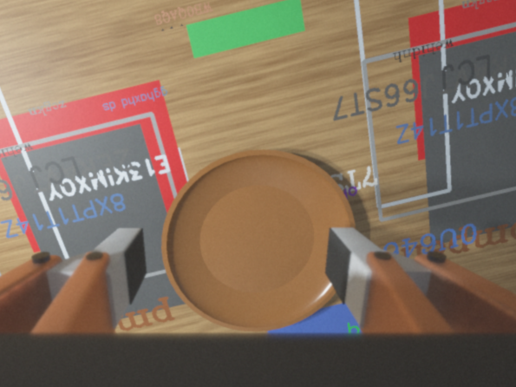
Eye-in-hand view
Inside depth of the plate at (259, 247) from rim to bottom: 1.3 centimeters
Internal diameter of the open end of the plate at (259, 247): 14.3 centimeters
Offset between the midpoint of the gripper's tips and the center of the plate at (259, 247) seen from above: 5.5 centimeters
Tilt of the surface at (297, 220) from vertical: 90°
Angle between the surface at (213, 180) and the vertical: 64°
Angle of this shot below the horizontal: 75°
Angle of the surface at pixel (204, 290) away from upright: 66°
